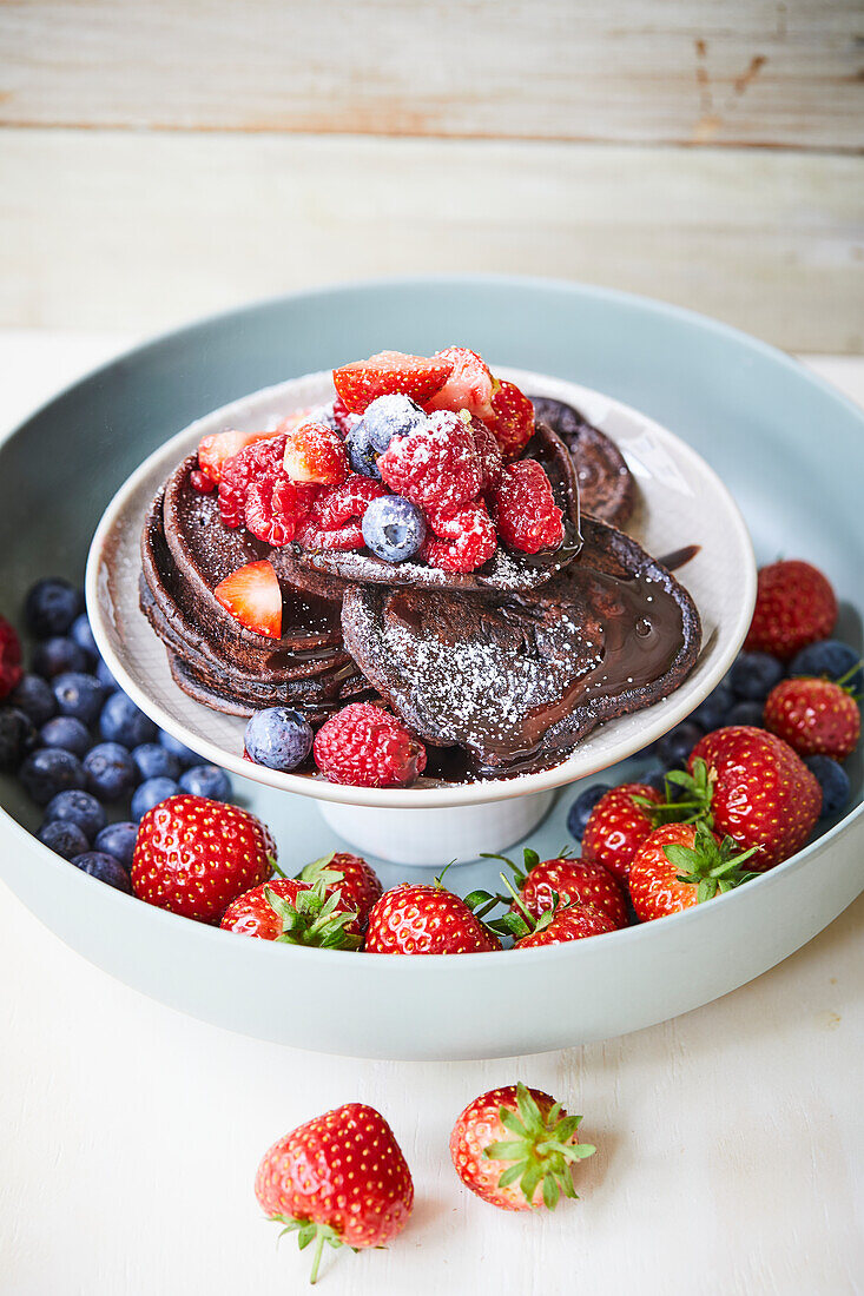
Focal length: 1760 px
Estimate depth: the chocolate pancake @ (529, 655).
About 46.2 centimeters.
checking depth order, the halved strawberry @ (390, 378) or the strawberry @ (337, 1181) nearer the camera?
The strawberry.
How far off is the strawberry with green stem @ (518, 1149) from whoever took this picture?
About 40.1 centimeters.
Estimate how far the halved strawberry @ (390, 378) lies from the strawberry @ (337, 1181) in the physical scene.
About 20.6 centimeters.
